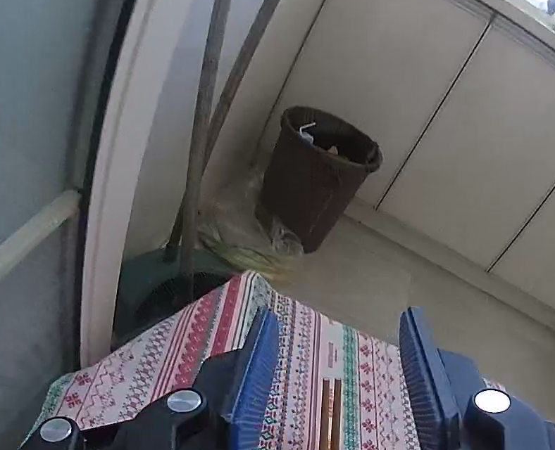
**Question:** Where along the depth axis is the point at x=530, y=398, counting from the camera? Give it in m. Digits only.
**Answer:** 0.967

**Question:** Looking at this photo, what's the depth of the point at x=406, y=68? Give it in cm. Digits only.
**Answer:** 103.4

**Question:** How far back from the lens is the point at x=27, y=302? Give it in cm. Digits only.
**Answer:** 30.0

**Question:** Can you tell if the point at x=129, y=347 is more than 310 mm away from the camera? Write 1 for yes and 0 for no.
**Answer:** 1

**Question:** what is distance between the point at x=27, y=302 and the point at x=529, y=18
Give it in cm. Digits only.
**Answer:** 113.3

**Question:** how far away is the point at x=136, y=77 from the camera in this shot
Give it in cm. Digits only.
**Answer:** 28.1

